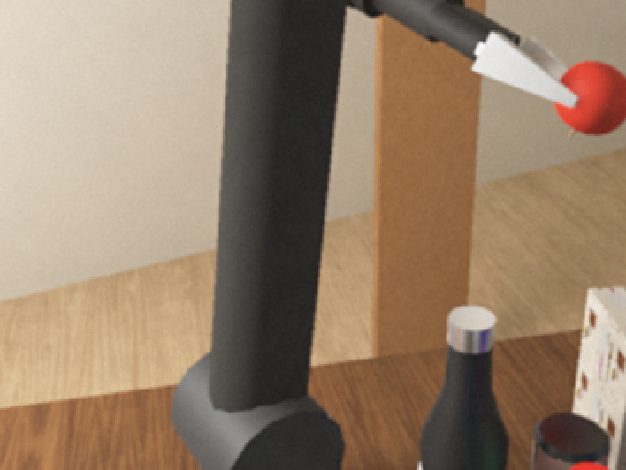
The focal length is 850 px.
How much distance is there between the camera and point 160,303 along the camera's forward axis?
2.641m

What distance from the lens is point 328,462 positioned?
2.074ft

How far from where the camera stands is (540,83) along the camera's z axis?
68.7cm

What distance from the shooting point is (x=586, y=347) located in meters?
0.692

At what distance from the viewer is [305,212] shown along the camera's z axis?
0.559m

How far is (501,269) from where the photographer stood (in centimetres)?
278.9

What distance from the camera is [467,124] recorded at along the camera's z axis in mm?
1898
